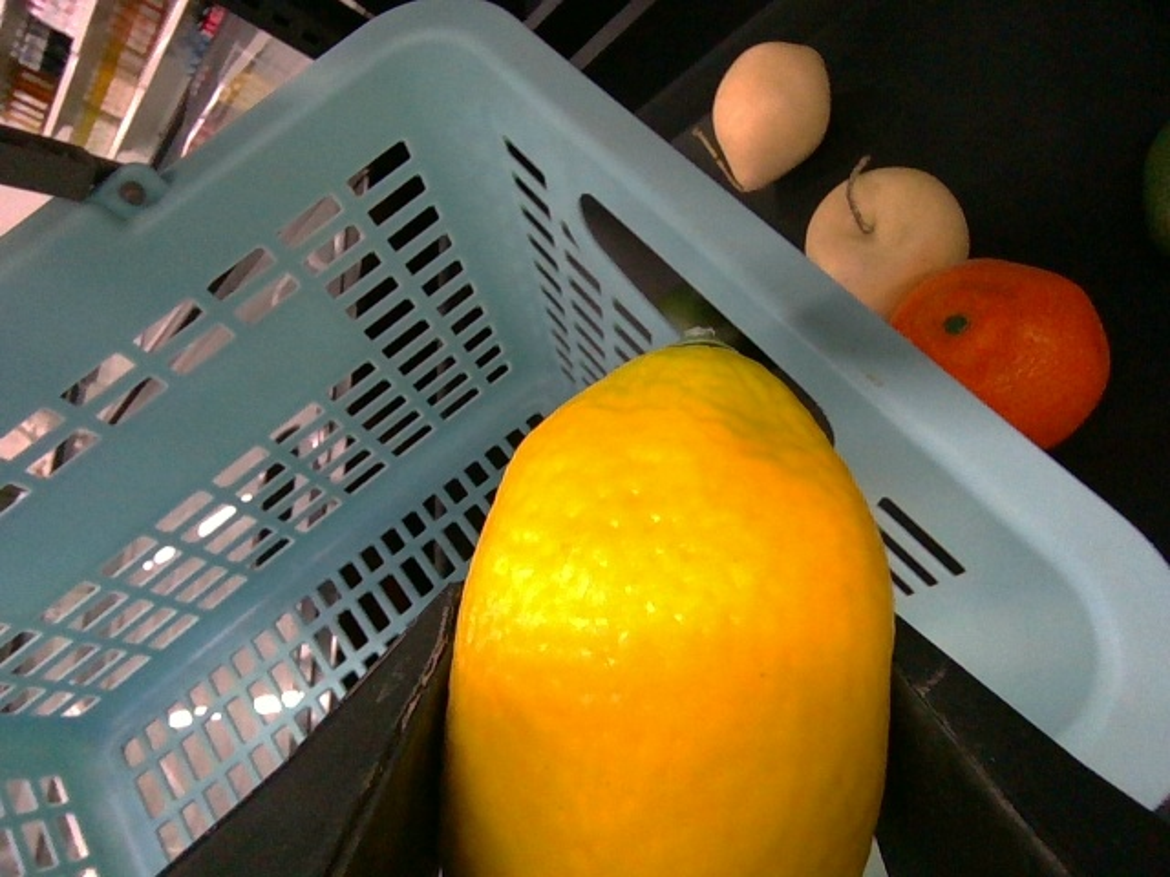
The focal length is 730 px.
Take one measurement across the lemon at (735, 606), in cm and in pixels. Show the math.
True span ≈ 4.6 cm
Endpoints: (461, 606), (891, 606)
Span in pixels = 891 − 461 = 430 px
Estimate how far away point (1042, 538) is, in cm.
13.1
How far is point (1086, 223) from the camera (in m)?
0.378
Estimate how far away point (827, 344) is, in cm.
15.1
